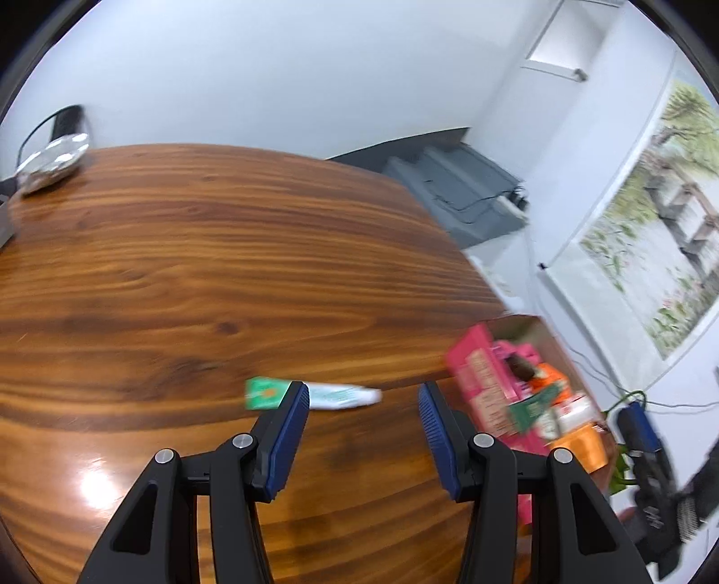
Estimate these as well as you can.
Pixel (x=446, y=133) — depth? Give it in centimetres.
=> 161.1 centimetres
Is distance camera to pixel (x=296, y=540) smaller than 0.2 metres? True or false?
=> true
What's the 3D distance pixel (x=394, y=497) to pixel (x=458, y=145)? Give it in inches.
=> 86.2 inches
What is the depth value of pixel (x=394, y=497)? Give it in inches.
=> 6.7 inches
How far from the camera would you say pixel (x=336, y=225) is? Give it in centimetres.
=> 39.5 centimetres
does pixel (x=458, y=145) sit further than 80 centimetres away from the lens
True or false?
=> true
